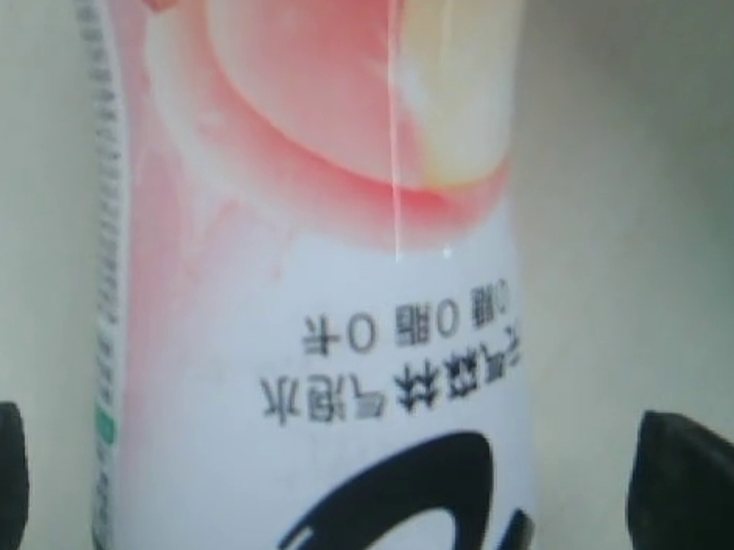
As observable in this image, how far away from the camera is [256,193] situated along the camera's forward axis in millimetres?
77

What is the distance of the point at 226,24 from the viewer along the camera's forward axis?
74 millimetres

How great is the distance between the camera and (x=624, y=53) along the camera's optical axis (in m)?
0.129

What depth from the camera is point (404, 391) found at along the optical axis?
8.1 centimetres

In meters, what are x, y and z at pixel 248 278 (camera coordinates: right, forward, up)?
(-0.012, 0.078, 0.000)

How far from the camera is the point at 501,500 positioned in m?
0.092

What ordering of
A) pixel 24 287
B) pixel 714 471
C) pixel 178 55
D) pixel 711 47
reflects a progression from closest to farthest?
pixel 178 55 → pixel 714 471 → pixel 711 47 → pixel 24 287

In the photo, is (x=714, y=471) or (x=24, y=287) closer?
(x=714, y=471)

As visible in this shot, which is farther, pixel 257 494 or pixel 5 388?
pixel 5 388

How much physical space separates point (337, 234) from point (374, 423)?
0.067 feet

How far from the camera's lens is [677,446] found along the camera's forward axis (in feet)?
0.359

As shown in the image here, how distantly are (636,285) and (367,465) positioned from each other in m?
0.077

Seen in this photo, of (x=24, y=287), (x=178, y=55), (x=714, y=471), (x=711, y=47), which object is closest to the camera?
(x=178, y=55)

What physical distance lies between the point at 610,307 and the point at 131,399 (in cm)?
8.9

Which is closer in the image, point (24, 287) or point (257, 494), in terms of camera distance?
point (257, 494)

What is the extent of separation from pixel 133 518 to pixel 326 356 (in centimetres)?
3.2

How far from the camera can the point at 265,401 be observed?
0.262ft

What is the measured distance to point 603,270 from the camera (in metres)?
0.139

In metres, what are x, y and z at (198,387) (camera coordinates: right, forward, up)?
(-0.018, 0.081, -0.012)

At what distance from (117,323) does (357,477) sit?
0.032 m

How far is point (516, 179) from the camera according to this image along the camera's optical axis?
0.136 meters

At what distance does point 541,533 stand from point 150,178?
0.366 feet

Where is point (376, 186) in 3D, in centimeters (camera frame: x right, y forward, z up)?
(0.1, 7.8, 0.9)
